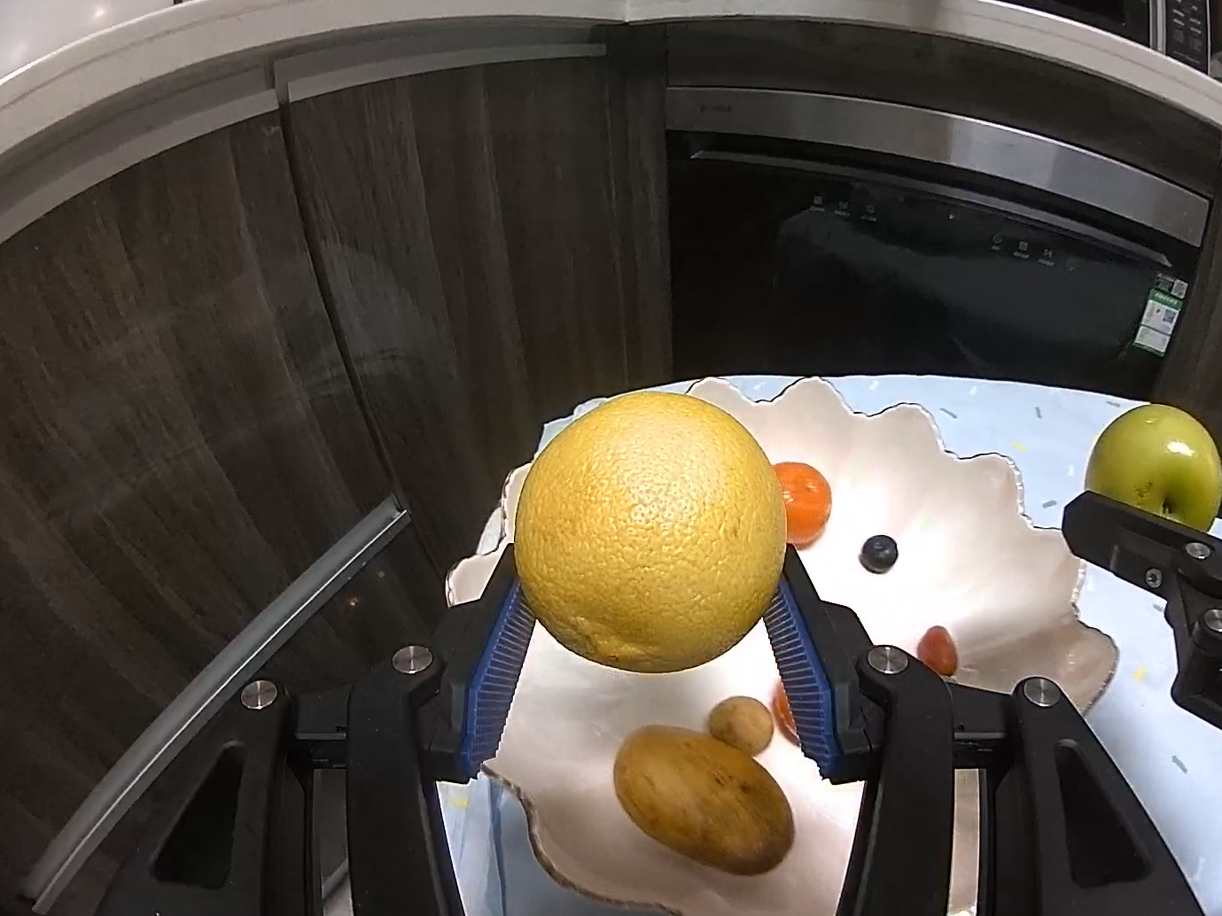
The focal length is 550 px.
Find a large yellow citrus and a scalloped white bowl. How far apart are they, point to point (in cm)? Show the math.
Large yellow citrus: at (652, 528), depth ≈ 8.8 cm
Scalloped white bowl: at (1001, 580), depth ≈ 22.6 cm
Offset in the image plane ≈ 19.1 cm
Depth offset = 22.6 - 8.8 = 13.8 cm
Distance = √(offset in the image plane² + depth offset²) = √(19.1² + 13.8²) = 23.6 cm
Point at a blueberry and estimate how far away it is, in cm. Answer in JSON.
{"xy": [878, 552], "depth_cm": 26.7}
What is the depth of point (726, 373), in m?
0.683
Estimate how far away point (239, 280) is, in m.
0.246
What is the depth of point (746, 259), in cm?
57.8
